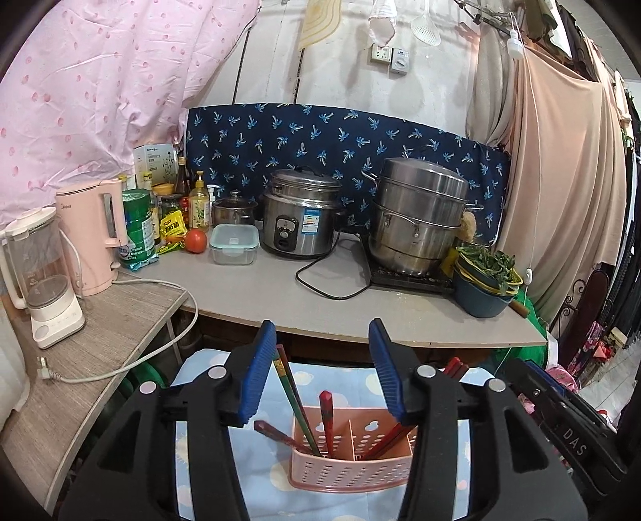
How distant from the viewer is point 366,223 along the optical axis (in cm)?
104.2

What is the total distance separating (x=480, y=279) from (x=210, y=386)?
69.1cm

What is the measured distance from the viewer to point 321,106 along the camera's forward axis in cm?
81.5

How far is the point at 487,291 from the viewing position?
55.7cm

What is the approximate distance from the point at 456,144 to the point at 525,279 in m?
0.605

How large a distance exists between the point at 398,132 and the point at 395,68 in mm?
333

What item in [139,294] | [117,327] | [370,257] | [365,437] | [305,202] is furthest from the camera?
[370,257]

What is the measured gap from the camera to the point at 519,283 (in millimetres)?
551

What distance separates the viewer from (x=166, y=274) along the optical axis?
1.875 ft

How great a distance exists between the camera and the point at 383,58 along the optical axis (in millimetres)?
770

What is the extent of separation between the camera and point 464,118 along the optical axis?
0.889 metres

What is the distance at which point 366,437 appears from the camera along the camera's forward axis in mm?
249

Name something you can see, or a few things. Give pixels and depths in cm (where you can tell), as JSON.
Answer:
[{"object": "blue dotted cloth", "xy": [259, 475]}, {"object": "pink perforated utensil holder", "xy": [348, 469], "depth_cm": 17.7}, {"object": "plastic box", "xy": [234, 243], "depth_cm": 66.6}, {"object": "grey counter", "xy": [280, 289], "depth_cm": 61.7}, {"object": "pink kettle", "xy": [90, 237]}, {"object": "blender", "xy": [44, 276]}]

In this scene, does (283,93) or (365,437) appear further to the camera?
(283,93)

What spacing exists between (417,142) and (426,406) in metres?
1.004

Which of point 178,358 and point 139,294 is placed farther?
point 178,358

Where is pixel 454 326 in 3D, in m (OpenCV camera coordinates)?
(0.352, 0.175, 0.571)

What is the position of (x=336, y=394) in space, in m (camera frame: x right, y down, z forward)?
(0.027, 0.238, 0.389)
